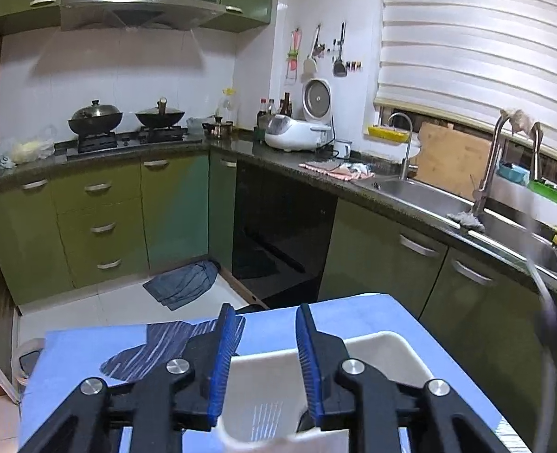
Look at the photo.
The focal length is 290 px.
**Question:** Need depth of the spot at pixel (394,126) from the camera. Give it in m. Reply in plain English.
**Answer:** The camera is 1.36 metres from the spot at pixel (394,126).

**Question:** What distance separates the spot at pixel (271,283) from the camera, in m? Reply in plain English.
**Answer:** The camera is 1.35 metres from the spot at pixel (271,283).

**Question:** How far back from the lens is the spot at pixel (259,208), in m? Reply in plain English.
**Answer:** 1.29 metres, roughly.

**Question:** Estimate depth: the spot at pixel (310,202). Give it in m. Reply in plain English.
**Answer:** The spot at pixel (310,202) sits about 1.04 metres away.

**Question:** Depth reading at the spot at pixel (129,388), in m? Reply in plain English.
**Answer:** Maybe 0.07 metres.

